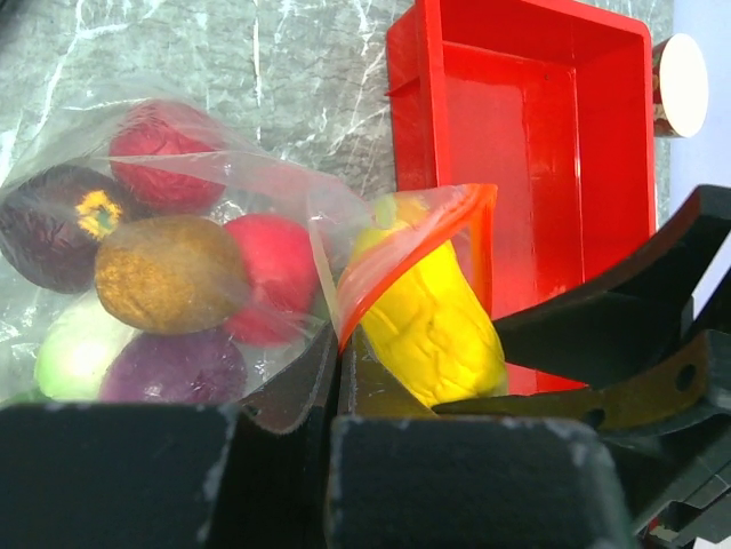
Q1. Looking at this photo, is the point at <344, 387> or the point at <482, 363> farther from where the picture was taken?
A1. the point at <482, 363>

Q2. Now determine: the point at <490, 144> or the point at <111, 134>, which is farther from the camera?
A2. the point at <490, 144>

Q3. The point at <391, 318> or the point at <83, 28>: which one is farther away from the camera?
A3. the point at <83, 28>

Q4. Estimate depth: the point at <665, 319>. In cm, please.
A4. 16.5 cm

Q5. Estimate the true distance between the point at <344, 387> and the point at <111, 134>. In cm, please.
A5. 26.1 cm

